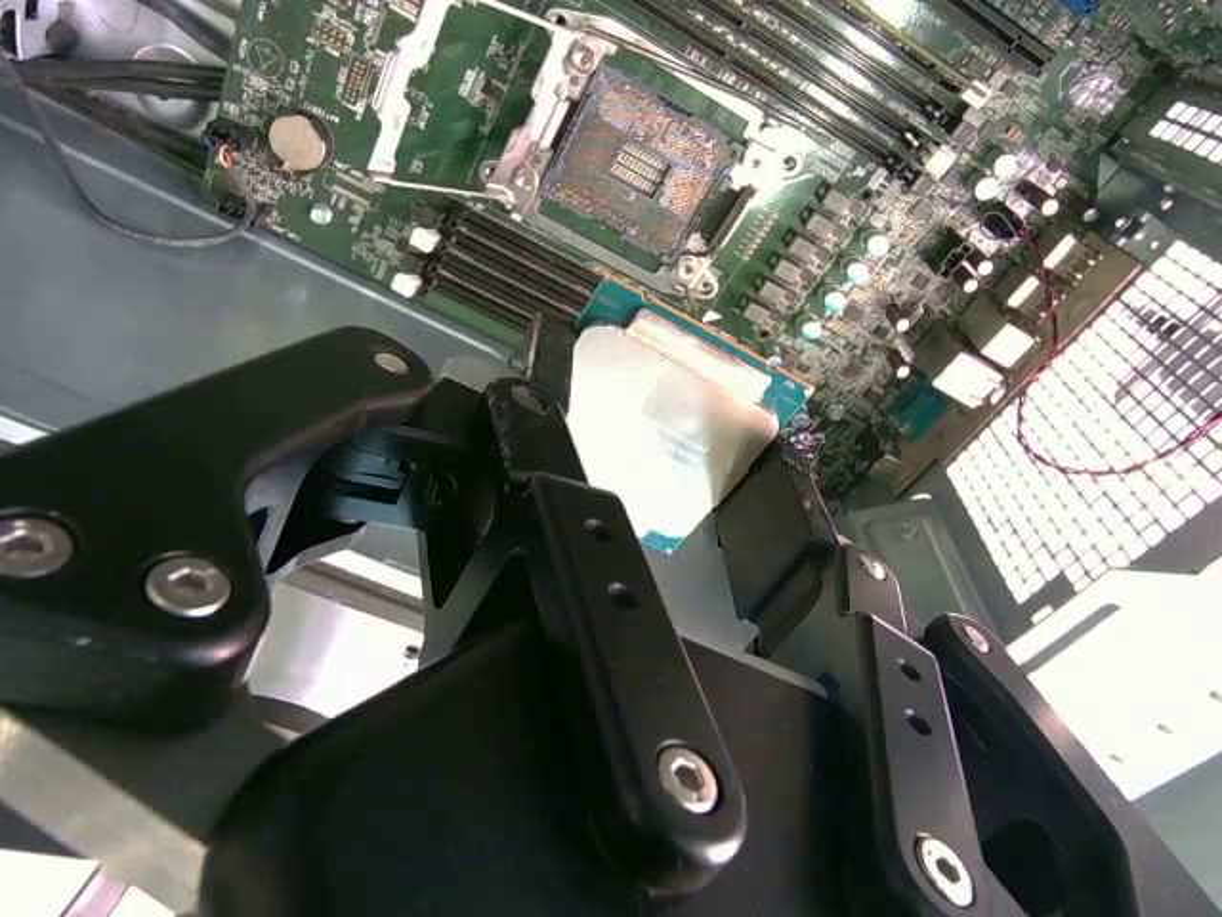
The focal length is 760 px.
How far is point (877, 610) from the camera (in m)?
0.111
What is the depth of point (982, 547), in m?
0.273
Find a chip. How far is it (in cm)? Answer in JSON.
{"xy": [638, 167], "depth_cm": 27.5}
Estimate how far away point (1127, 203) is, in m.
0.266
